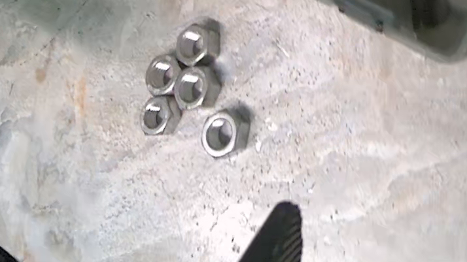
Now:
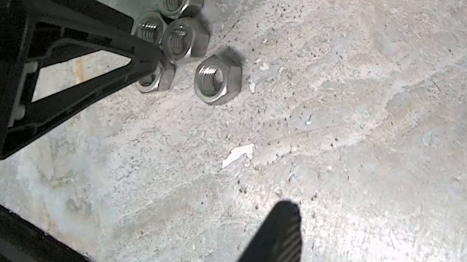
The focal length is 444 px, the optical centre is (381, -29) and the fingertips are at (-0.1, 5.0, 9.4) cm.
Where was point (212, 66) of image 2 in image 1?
[223, 119]
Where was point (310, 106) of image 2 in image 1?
[314, 174]
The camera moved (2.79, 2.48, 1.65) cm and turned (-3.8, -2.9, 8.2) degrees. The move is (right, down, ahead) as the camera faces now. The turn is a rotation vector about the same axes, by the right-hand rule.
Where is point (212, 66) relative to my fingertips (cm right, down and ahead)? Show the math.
Match in image 1: (223, 119)
Lens distortion: small
Without the rotation = (223, 119) rotated by (3.8, 2.9, -8.2) degrees = (270, 104)
Disparity in x = 270 - 212 = 58 px
Pixels from centre = 270 - 381 = -111 px
Depth = (focal length * move right - pixels from centre * move ahead) / disparity = (444 * 2.79 - (-111) * 1.65) / 58 = (1238.76 - (-183.15)) / 58 = 1421.91 / 58 = 24.5 cm
Right of the camera ~ -9.4 cm
Down from the camera ~ 4.9 cm
From the fingertips = (right, down, depth) - fingertips = (-9.4, 4.9, 24.5) - (-0.1, 5.0, 9.4) = (-9.3, -0.1, 15.1) cm
Is that point where the fingertips would close? no
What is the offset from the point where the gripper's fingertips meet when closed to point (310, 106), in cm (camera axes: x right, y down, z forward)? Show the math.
Match in image 1: (314, 174)
Lens distortion: small
Without the rotation = (314, 174) rotated by (3.8, 2.9, -8.2) degrees = (365, 144)
Disparity in x = 365 - 310 = 55 px
Pixels from centre = 365 - 381 = -16 px
Depth = (focal length * move right - pixels from centre * move ahead) / disparity = (444 * 2.79 - (-16) * 1.65) / 55 = (1238.76 - (-26.4)) / 55 = 1265.16 / 55 = 23.0 cm
Right of the camera ~ -3.7 cm
Down from the camera ~ 6.6 cm
From the fingertips = (right, down, depth) - fingertips = (-3.7, 6.6, 23.0) - (-0.1, 5.0, 9.4) = (-3.6, 1.6, 13.6) cm
Is that point where the fingertips would close? no
